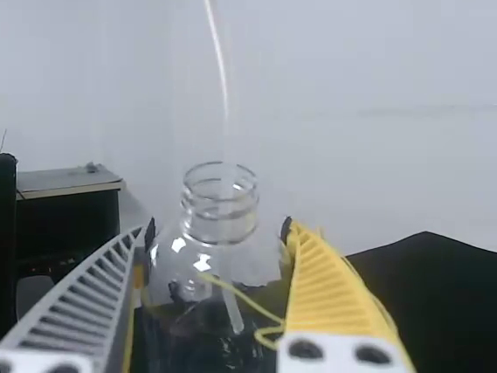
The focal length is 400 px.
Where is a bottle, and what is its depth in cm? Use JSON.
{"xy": [201, 328], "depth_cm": 10.9}
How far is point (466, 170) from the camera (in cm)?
57.4
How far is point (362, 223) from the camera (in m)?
0.728
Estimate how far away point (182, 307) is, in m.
0.111
